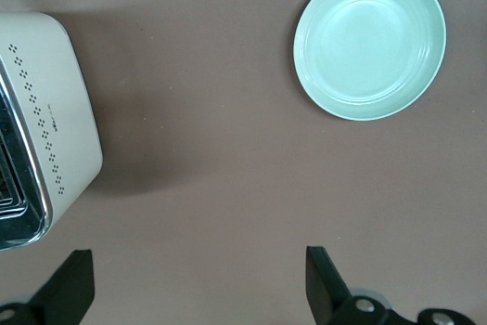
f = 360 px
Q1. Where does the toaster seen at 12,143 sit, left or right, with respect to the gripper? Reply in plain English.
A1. Confirmed: left.

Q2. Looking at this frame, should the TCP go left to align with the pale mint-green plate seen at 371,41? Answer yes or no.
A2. No.

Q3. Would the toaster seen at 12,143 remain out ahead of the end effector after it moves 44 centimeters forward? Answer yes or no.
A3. No.

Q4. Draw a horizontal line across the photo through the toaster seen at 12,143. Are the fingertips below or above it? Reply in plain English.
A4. The fingertips appear below the toaster seen at 12,143 in the photo.

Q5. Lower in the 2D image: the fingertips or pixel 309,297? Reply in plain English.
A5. In the 2D image, pixel 309,297 appears lower than the fingertips.

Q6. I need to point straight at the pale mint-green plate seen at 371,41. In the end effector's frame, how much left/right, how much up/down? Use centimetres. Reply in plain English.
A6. The gripper should go 20.8 centimeters right and 14.0 centimeters up.

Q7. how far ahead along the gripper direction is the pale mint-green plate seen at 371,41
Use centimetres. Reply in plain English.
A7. 33.5 centimeters or so.

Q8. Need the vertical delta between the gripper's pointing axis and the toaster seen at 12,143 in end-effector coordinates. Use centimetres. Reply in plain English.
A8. Just 2.3 centimeters up.

